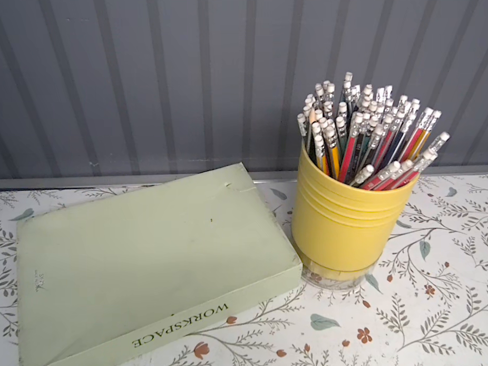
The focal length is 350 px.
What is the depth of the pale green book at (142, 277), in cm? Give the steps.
Actual span: about 17.6 cm
Edge pixels: (108, 197), (170, 341)
Apparent span = sqrt((170 - 108)^2 + (341 - 197)^2) = 157 px
Distance = focal length * actual span / apparent span = 350 * 17.6 / 157 = 39.2 cm
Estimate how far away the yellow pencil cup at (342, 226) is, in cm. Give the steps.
Actual span: about 9.8 cm
Edge pixels: (293, 214), (387, 238)
Apparent span = sqrt((387 - 293)^2 + (238 - 214)^2) = 97 px
Distance = focal length * actual span / apparent span = 350 * 9.8 / 97 = 35.4 cm
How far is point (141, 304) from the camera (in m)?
0.34
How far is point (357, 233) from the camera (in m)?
0.34
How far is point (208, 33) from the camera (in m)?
0.43
